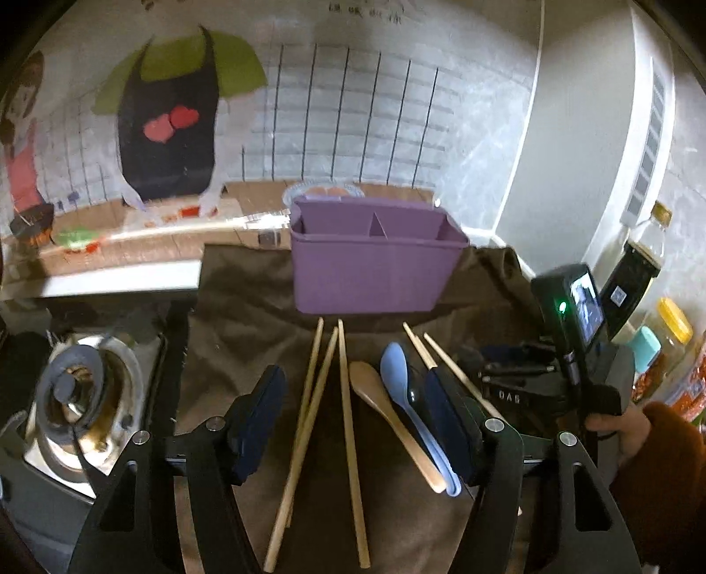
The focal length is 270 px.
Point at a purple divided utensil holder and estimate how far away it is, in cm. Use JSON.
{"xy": [375, 259], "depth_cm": 26.3}
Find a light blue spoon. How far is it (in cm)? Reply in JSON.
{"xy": [402, 399], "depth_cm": 22.1}
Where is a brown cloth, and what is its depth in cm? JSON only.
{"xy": [246, 319], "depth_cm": 26.9}
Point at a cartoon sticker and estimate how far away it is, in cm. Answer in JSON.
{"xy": [167, 123], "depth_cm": 23.7}
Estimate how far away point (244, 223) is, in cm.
35.8
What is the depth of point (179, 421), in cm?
17.7
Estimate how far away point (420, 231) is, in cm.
33.1
